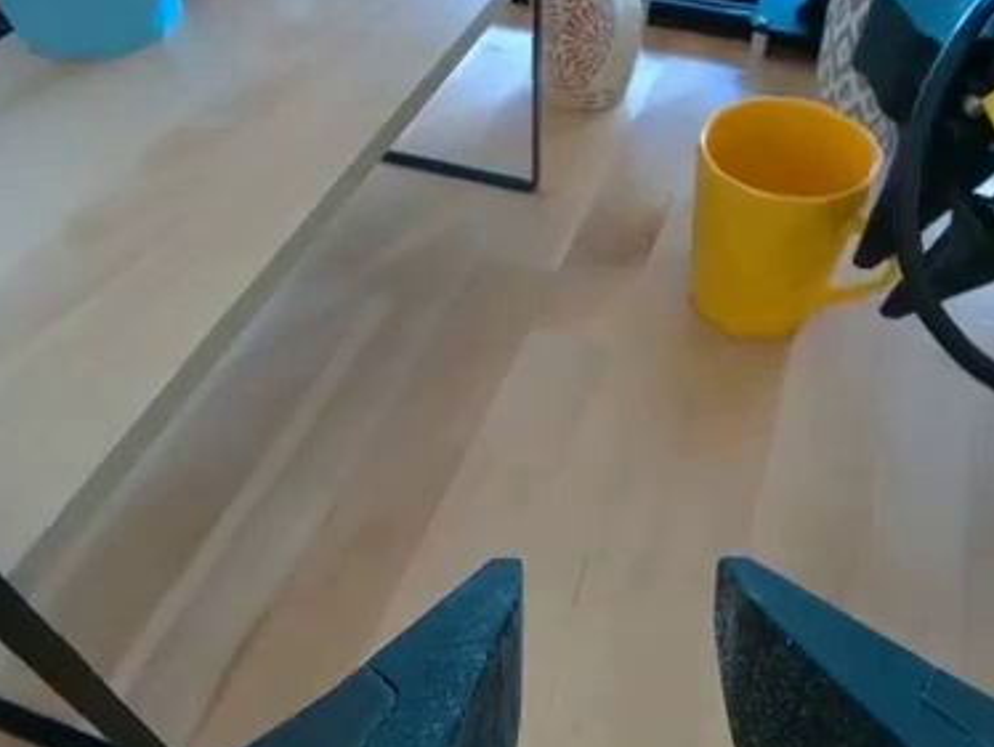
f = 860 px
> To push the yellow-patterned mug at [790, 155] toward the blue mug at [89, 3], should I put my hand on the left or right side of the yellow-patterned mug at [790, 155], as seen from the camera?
Right.
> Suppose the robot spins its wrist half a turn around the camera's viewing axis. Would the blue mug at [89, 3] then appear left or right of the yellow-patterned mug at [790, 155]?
Right.
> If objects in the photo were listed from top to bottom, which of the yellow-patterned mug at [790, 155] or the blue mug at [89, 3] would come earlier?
The blue mug.
